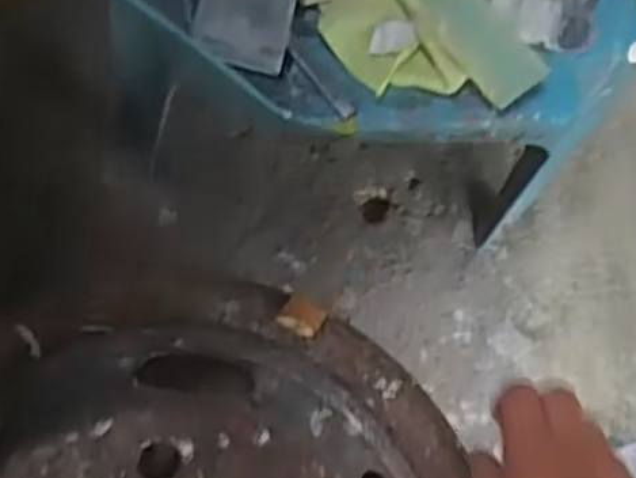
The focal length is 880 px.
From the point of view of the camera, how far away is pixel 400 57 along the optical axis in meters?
0.65

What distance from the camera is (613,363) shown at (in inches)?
39.97

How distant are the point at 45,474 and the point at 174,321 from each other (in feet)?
0.62

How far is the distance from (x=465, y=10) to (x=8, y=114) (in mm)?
614

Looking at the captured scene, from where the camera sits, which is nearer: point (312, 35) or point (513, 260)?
point (312, 35)

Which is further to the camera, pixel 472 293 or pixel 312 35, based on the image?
pixel 472 293

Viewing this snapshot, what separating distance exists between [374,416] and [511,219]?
339 mm

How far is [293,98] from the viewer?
2.102 feet

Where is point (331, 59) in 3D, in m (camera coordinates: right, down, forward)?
(0.010, -0.135, 0.654)

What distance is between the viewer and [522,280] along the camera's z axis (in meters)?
1.03

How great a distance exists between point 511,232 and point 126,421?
1.697 ft

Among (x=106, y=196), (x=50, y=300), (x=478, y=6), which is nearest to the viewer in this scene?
(x=478, y=6)

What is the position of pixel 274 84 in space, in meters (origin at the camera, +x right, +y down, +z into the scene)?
(-0.032, -0.114, 0.643)

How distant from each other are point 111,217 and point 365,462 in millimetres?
418

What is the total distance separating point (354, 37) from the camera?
25.78 inches

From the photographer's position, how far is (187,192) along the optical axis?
1018 mm

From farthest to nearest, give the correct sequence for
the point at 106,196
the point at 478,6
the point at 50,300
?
the point at 106,196 → the point at 50,300 → the point at 478,6

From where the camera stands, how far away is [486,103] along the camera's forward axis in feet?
2.08

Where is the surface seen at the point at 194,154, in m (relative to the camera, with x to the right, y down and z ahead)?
(-0.145, -0.100, 1.022)

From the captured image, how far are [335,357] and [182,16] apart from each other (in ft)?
1.11

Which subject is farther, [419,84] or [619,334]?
[619,334]

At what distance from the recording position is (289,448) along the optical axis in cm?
72.7

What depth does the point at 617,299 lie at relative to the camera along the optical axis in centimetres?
103.0
